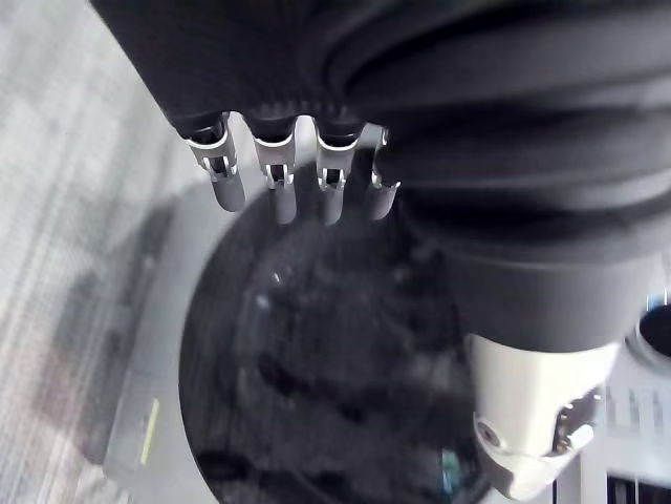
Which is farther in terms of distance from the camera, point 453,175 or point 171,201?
point 171,201

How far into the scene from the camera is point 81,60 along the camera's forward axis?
52.2 centimetres

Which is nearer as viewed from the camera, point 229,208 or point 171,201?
point 229,208

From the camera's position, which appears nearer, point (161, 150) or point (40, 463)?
point (40, 463)

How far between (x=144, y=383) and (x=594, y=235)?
0.686 metres

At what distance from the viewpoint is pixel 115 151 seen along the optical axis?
22.11 inches

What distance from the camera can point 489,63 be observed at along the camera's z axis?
0.167 feet

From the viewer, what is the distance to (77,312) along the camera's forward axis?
1.674ft

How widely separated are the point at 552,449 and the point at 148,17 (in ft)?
0.621

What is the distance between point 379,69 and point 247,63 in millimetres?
31

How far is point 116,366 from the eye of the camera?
1.804 feet

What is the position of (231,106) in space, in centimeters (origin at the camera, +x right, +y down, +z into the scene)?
(-3.0, -4.2, 8.6)

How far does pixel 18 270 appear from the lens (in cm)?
45.5

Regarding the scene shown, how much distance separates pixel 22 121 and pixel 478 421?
680 mm

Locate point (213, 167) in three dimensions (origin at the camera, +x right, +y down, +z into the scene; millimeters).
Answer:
(-60, -43, 146)

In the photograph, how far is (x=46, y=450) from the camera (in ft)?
1.539

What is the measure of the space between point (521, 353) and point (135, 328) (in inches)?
25.52

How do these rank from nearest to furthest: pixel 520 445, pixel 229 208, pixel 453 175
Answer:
pixel 453 175
pixel 520 445
pixel 229 208

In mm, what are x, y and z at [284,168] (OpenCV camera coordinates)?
(-28, -45, 152)

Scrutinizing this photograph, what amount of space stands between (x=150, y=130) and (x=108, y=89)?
3.33 inches

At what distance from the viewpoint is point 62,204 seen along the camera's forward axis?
0.498 m

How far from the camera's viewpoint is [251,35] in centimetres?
6.5

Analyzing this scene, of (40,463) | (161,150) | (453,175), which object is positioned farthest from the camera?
(161,150)
